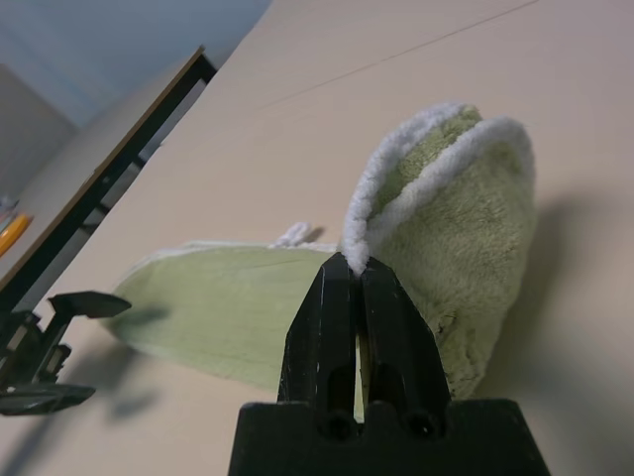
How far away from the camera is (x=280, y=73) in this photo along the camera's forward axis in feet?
2.181

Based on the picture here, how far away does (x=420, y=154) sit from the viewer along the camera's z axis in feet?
0.446

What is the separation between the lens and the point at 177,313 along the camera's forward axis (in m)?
0.354

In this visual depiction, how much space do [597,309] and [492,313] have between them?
5.2 cm

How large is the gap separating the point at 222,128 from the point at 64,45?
6.740ft

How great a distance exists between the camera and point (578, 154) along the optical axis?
223mm

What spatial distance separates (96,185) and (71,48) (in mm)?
1419

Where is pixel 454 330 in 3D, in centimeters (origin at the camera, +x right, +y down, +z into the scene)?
(5.6, 3.7, 15.4)

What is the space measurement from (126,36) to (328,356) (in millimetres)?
2300

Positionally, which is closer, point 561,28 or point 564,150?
point 564,150

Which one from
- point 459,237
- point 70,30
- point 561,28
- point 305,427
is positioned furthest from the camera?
point 70,30

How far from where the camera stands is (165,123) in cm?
130.7

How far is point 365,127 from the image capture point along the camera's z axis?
1.247ft

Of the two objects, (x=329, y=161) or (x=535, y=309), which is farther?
(x=329, y=161)

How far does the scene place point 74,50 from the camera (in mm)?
2093

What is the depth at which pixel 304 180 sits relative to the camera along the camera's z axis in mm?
381

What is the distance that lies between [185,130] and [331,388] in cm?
81.5

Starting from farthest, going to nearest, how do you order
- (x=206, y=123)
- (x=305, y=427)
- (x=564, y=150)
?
(x=206, y=123)
(x=564, y=150)
(x=305, y=427)

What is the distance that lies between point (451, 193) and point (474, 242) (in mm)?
22

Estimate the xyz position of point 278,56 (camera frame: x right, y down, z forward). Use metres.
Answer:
(-0.065, -0.349, 0.747)

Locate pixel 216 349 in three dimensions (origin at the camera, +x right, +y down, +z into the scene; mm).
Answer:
(-73, 85, 294)

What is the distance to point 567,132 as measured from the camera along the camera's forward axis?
0.237 metres

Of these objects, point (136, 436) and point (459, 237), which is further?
point (136, 436)
